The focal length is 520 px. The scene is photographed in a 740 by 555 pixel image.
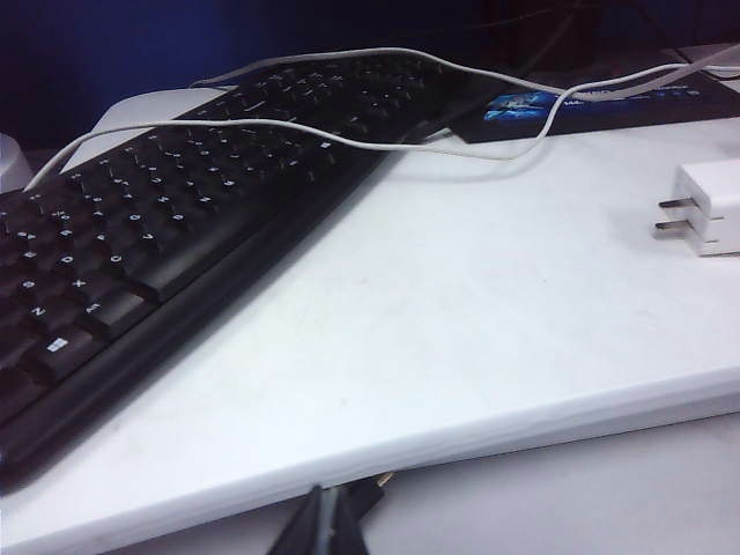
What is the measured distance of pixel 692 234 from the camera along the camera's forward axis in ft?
0.85

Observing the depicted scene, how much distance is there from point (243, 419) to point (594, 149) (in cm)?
29.3

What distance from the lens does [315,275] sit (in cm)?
25.7

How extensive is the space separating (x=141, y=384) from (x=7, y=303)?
0.221 feet

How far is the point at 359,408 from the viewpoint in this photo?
19.1 centimetres

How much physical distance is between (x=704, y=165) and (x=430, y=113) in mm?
194

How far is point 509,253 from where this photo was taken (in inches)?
10.43

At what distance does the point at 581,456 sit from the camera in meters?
0.23

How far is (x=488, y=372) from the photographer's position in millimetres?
202

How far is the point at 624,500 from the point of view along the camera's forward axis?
0.21m

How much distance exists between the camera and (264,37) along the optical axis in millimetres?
514

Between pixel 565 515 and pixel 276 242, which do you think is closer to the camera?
pixel 565 515

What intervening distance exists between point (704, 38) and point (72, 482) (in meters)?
0.70

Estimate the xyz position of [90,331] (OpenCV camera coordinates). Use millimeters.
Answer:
(-110, 20, 201)

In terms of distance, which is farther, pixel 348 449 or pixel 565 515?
pixel 565 515

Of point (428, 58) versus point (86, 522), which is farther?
point (428, 58)

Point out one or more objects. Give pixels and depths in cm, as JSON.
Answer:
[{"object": "keyboard", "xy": [150, 230], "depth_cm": 24.7}]

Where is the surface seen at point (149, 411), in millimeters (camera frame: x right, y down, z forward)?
(-85, 49, 195)
